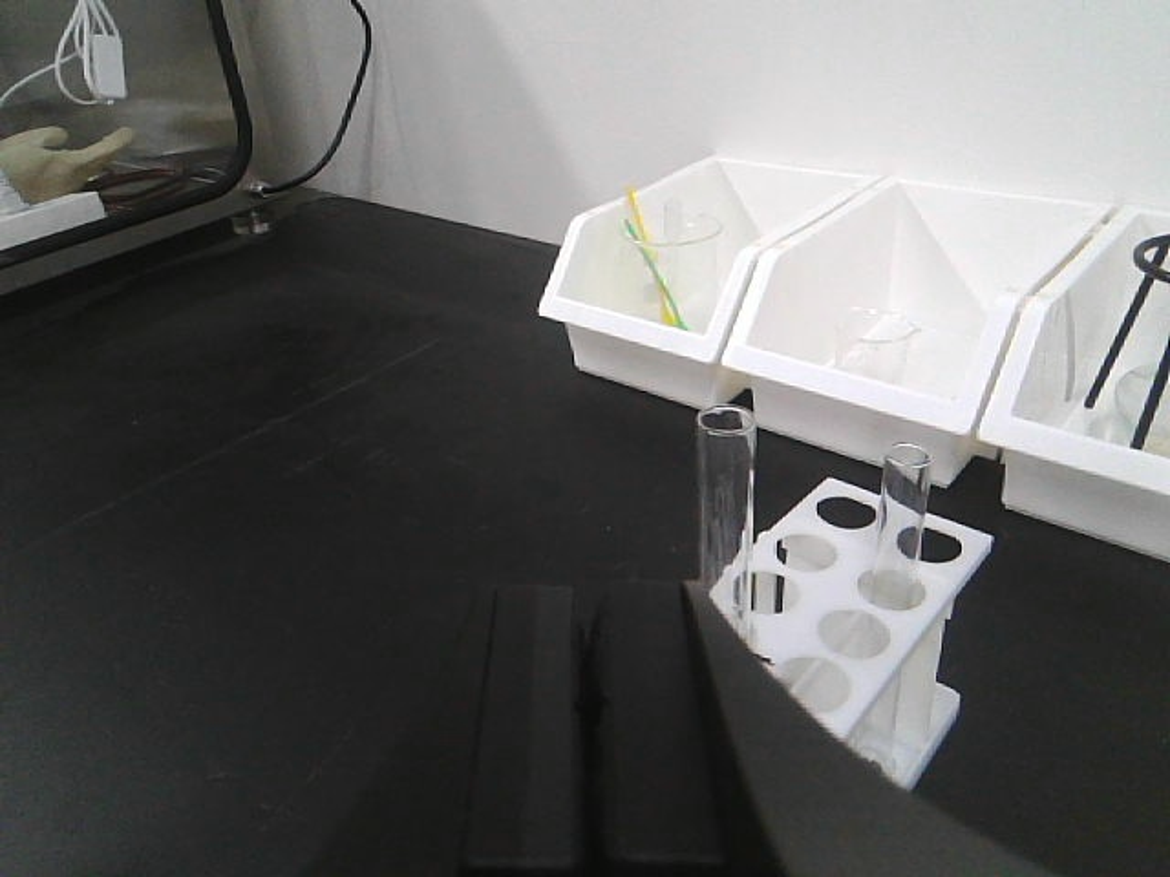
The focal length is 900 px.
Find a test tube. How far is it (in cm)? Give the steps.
Pixel: (724, 428)
Edge pixels: (699, 522), (752, 522)
Span in the image = 752 - 699 = 53 px
Real span: about 1.7 cm
Depth = focal length * real span / span in the image = 900 * 1.7 / 53 = 28.9 cm
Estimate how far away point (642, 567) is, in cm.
51.6
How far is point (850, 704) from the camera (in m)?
0.294
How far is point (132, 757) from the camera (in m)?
0.420
